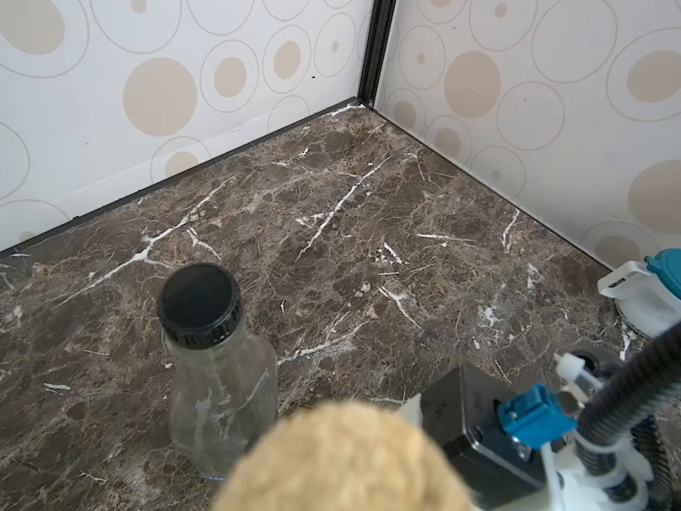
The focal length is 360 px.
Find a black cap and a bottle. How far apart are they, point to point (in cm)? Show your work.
Black cap: at (198, 298), depth ≈ 12.6 cm
Bottle: at (223, 409), depth ≈ 16.7 cm
Gap in the image plane ≈ 5.4 cm
Depth gap = 16.7 − 12.6 = 4.1 cm
Total distance = √(gap in the image plane² + depth gap²) = √(5.4² + 4.1²) = 6.8 cm
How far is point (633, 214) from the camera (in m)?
0.537
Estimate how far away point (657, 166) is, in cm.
49.1
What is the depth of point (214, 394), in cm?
15.7
